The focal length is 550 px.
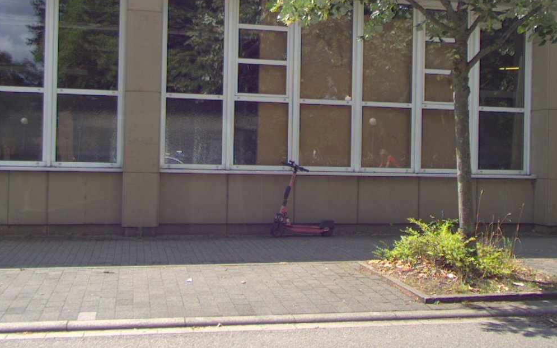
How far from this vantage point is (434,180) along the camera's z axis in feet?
33.9

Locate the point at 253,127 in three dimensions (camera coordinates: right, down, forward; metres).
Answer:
(-0.45, -0.79, 9.68)

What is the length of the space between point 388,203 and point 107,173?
4.96 metres

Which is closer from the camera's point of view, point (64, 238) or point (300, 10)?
point (300, 10)

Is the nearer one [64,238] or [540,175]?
[64,238]

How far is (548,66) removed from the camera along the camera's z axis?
10.5m

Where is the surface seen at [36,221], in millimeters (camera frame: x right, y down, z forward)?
(-3867, 738, 8603)

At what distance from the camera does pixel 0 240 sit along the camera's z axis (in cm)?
768

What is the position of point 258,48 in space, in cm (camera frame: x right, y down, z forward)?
(-35, -213, 961)

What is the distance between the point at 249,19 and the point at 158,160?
2.82 m

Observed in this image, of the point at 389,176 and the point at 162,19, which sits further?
the point at 389,176

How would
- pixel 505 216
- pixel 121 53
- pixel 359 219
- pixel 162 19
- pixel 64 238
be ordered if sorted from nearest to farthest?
pixel 64 238 < pixel 121 53 < pixel 162 19 < pixel 359 219 < pixel 505 216

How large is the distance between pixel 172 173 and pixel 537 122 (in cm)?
686

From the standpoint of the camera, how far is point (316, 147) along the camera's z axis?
9956 mm

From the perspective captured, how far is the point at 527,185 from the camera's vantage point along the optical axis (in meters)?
10.8

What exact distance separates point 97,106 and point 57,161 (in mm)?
1083

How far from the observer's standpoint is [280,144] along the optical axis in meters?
9.81

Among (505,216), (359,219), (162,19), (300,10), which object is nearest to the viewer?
(300,10)

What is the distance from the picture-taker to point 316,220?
30.9 feet

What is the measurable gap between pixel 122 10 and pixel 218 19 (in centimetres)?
165

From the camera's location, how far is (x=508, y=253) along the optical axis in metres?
7.58

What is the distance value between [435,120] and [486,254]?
4.47 meters

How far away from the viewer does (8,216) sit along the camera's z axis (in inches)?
332
